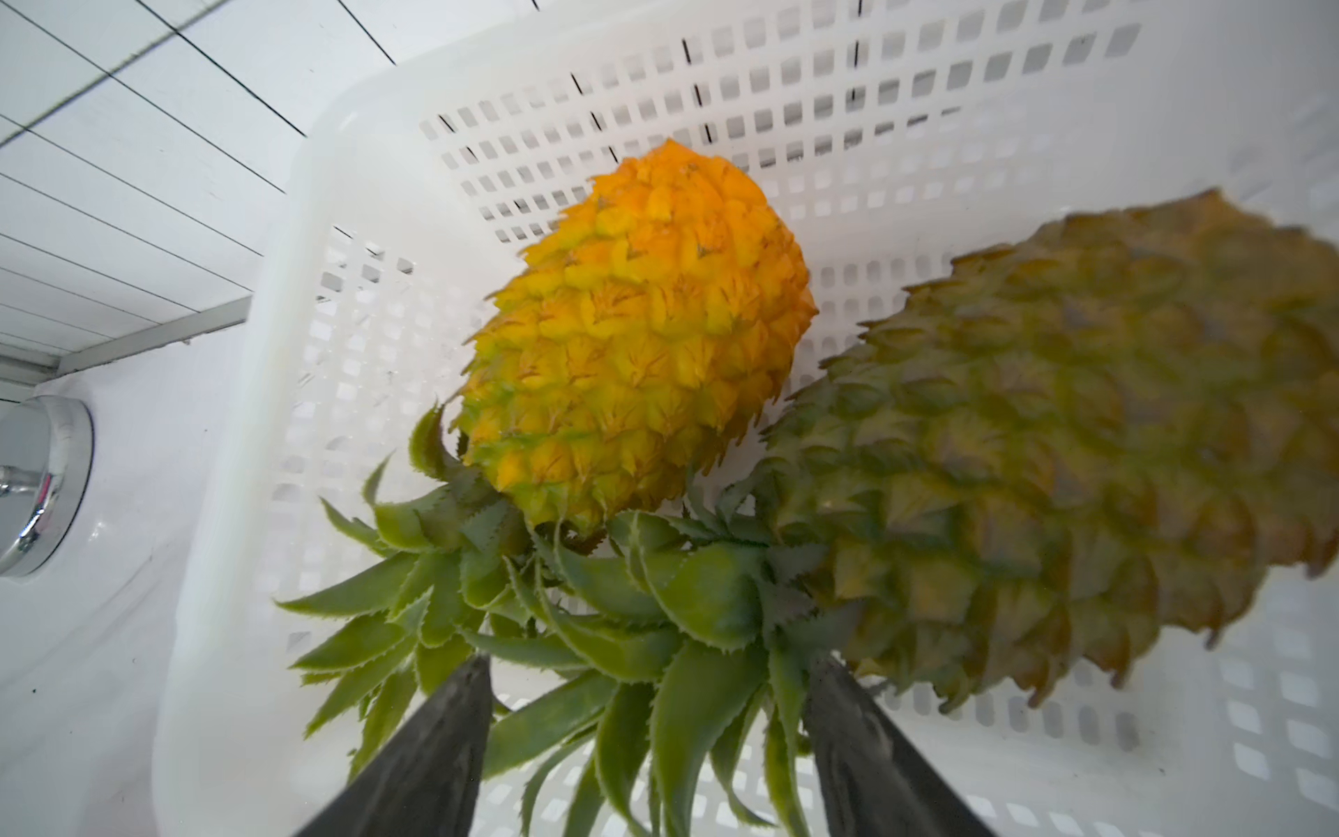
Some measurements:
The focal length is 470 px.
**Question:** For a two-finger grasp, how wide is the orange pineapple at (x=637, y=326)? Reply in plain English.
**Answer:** The orange pineapple at (x=637, y=326) measures 4.9 inches across.

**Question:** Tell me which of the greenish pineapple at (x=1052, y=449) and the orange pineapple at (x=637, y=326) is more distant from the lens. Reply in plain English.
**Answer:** Measured from the camera, the farther of the greenish pineapple at (x=1052, y=449) and the orange pineapple at (x=637, y=326) is the orange pineapple.

